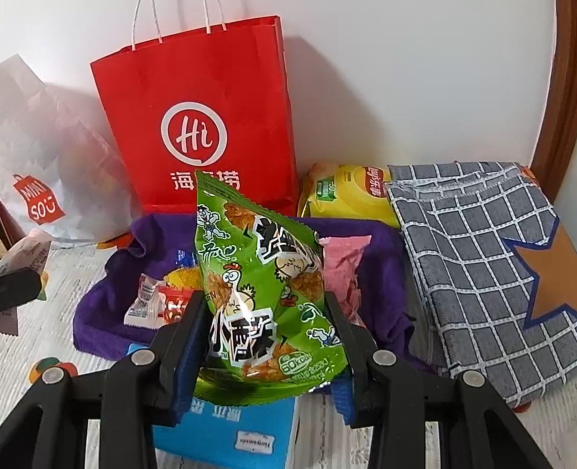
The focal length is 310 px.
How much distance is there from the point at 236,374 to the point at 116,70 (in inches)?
13.55

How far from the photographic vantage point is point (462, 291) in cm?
28.4

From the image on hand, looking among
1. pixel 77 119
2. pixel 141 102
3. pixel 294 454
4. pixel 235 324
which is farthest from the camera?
pixel 77 119

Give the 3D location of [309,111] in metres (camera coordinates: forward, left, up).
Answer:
(0.420, -0.032, 0.176)

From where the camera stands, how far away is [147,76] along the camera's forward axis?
0.926 feet

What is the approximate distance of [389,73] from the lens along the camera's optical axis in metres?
0.374

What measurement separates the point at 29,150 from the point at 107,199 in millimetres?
143

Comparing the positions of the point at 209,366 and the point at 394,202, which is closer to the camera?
the point at 209,366

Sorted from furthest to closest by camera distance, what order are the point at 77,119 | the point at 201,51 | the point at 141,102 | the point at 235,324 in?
the point at 77,119 → the point at 141,102 → the point at 201,51 → the point at 235,324

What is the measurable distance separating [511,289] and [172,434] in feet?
1.217

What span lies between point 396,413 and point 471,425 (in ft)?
0.066

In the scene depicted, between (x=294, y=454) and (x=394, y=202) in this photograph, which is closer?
(x=294, y=454)

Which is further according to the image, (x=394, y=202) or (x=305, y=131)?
(x=305, y=131)

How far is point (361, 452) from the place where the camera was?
8.30 inches

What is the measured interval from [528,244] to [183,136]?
0.465m

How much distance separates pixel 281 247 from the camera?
0.333ft

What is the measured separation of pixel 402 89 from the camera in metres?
0.388

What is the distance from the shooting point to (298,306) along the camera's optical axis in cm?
9.4

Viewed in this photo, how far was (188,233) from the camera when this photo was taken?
416 millimetres

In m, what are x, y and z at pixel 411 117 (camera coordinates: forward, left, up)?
(0.415, -0.187, 0.172)

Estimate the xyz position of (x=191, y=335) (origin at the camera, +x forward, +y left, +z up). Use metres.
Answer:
(0.089, 0.030, -0.032)

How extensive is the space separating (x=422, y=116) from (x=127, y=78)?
408mm

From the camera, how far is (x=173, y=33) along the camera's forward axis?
0.337 m
